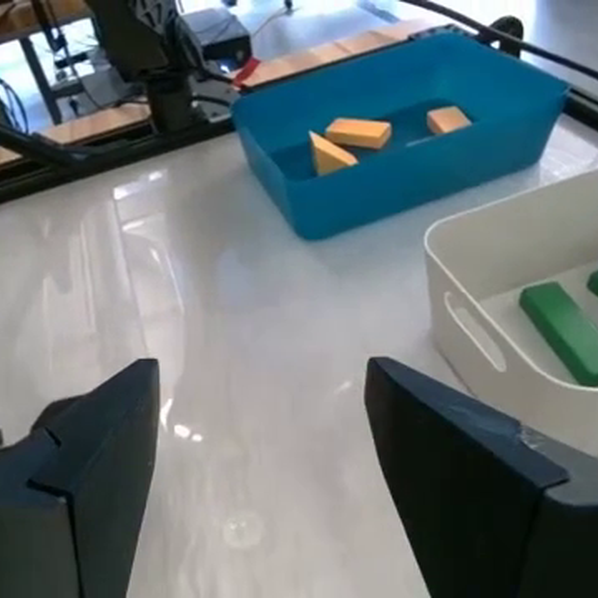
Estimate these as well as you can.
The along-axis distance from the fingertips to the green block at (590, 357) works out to 7.1 inches.
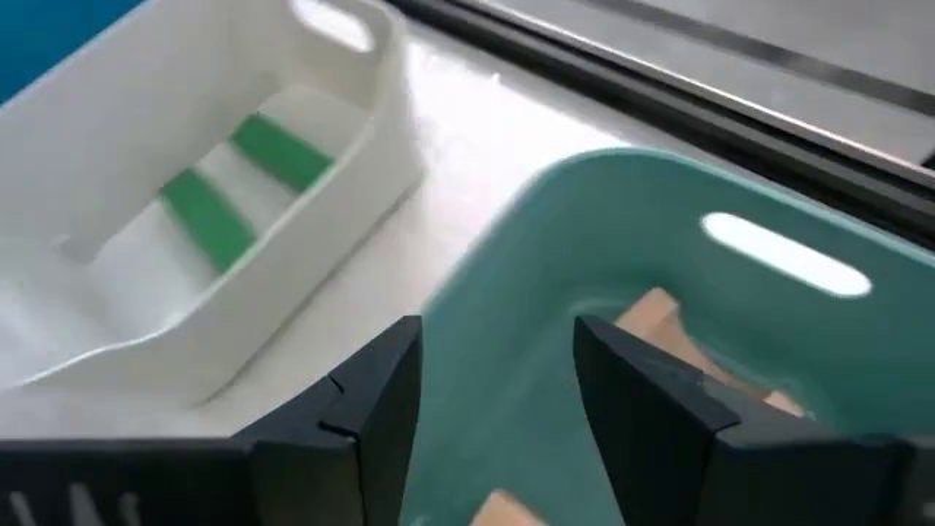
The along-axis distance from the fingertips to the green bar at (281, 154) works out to 6.4 inches.
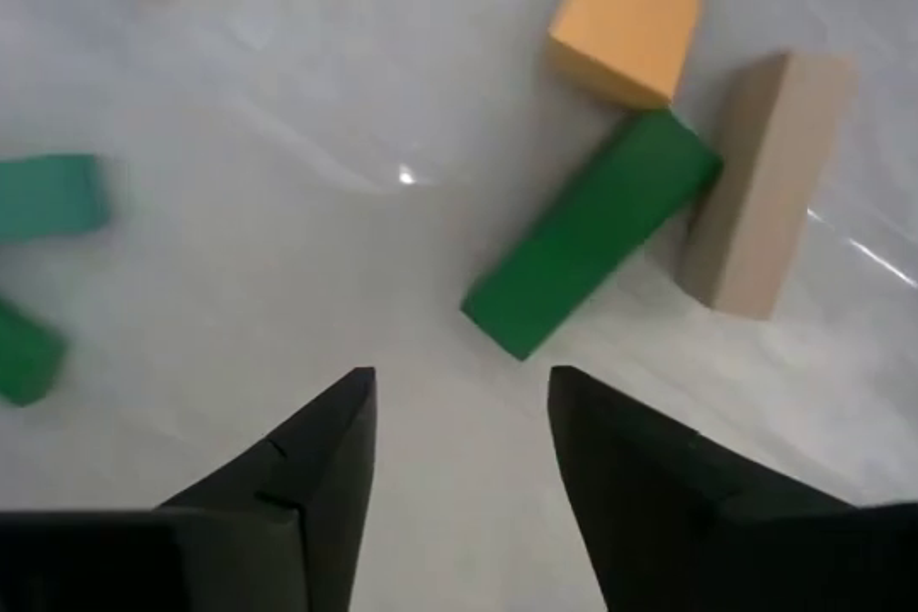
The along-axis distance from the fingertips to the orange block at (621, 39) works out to 1.4 inches.
